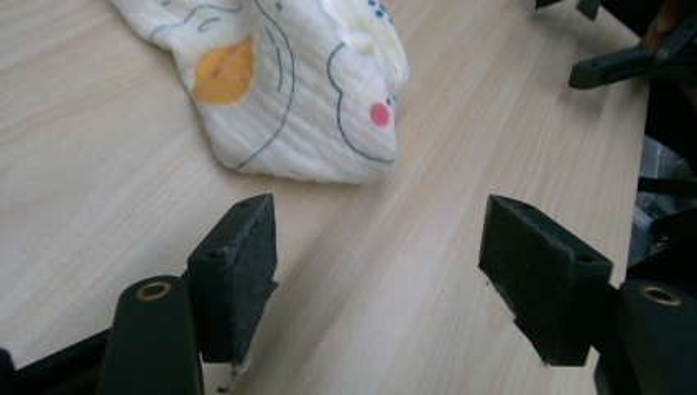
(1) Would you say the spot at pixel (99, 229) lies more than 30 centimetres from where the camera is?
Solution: no
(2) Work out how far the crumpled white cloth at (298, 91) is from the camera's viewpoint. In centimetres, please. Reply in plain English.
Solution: From where the picture was taken, the crumpled white cloth at (298, 91) is about 12.9 centimetres away.
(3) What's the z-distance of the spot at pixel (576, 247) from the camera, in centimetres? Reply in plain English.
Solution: In camera coordinates, the spot at pixel (576, 247) has a depth of 7.1 centimetres.
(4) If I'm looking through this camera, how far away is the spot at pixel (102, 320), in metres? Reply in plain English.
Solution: The depth of the spot at pixel (102, 320) is 0.114 metres.
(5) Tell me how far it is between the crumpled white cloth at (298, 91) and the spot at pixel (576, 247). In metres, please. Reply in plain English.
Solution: The direct distance between the crumpled white cloth at (298, 91) and the spot at pixel (576, 247) works out to 0.099 metres.
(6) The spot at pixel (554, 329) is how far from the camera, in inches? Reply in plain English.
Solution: The spot at pixel (554, 329) sits 2.8 inches from the camera.
